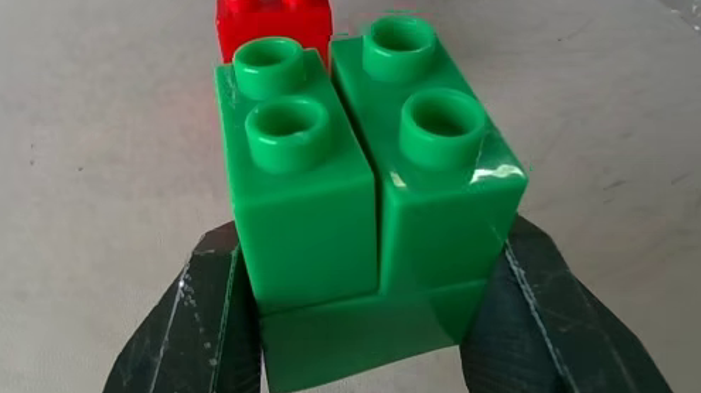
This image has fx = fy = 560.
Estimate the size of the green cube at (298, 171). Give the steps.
Real size ~ 3.9 cm
Endpoints: (272, 39), (325, 301)
Size in pixels = sqrt((325 - 272)**2 + (301 - 39)**2) = 267 px
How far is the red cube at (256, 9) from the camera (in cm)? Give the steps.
Real size ~ 3.2 cm
Endpoints: (217, 9), (330, 9)
Size in pixels = 330 - 217 = 113 px
Depth = focal length * real size / size in pixels = 560 * 3.2 / 113 = 15.9 cm
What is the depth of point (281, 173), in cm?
6.8
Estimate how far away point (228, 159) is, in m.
0.072
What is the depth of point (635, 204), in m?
0.135
